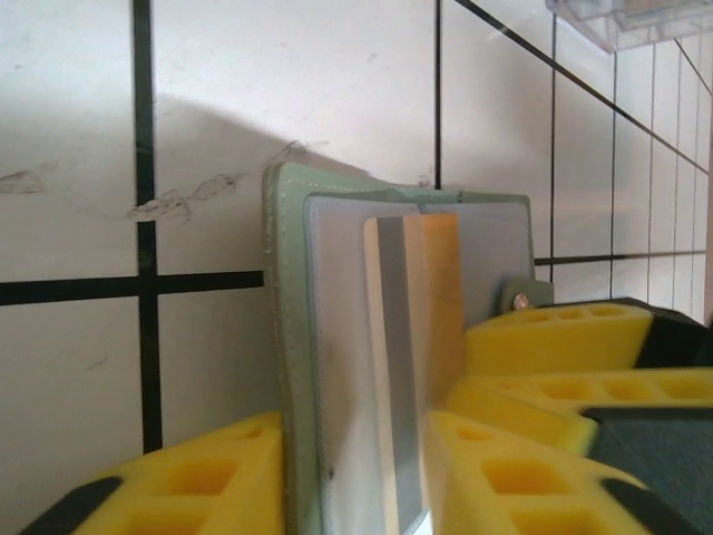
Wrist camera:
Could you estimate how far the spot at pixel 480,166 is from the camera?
0.176 metres from the camera.

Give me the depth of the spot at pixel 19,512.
0.076 metres from the camera.

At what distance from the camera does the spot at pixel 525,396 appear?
It's about 0.105 metres away.

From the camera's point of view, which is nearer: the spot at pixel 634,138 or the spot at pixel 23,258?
The spot at pixel 23,258, it seems.

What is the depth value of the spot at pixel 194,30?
The depth is 0.094 metres.

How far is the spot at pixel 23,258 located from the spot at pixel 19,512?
I get 0.044 metres.

